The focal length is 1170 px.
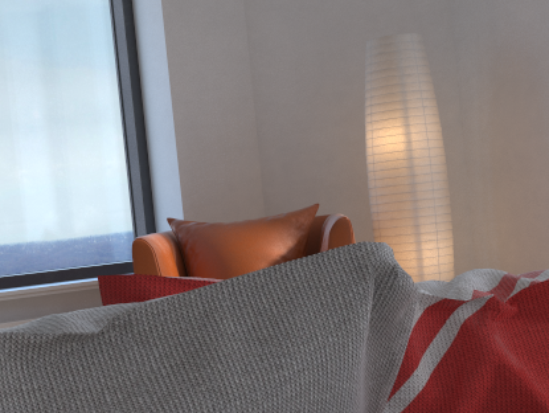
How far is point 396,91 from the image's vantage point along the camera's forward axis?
5.19 meters

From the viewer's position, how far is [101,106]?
19.6 feet

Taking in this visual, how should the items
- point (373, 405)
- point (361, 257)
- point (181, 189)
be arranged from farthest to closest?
point (181, 189) > point (373, 405) > point (361, 257)

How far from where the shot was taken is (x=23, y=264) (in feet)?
18.8

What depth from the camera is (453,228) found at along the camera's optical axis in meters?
5.66

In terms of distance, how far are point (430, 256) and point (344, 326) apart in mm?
4583

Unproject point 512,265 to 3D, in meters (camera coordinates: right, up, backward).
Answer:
(1.07, -0.27, -5.41)

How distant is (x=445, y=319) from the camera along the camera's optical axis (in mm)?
795

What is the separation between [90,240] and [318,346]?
5.36 meters

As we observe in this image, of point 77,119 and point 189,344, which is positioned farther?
point 77,119

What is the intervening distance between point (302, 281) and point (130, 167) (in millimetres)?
5446

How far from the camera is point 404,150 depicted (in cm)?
517

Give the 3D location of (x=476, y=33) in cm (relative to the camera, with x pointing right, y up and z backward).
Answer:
(91, 78, -549)

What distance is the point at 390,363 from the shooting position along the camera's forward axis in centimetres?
72

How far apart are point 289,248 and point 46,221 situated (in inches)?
57.1

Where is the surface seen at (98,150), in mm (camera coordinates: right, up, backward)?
(-899, 287, -5961)

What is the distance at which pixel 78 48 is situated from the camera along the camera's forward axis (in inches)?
234

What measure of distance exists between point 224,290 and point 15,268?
5.23 meters

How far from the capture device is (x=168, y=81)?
18.6ft

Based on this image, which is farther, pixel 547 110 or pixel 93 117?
pixel 93 117

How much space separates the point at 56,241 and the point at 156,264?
1372 millimetres

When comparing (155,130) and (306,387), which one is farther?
(155,130)

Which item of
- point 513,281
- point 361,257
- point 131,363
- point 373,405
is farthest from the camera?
point 513,281
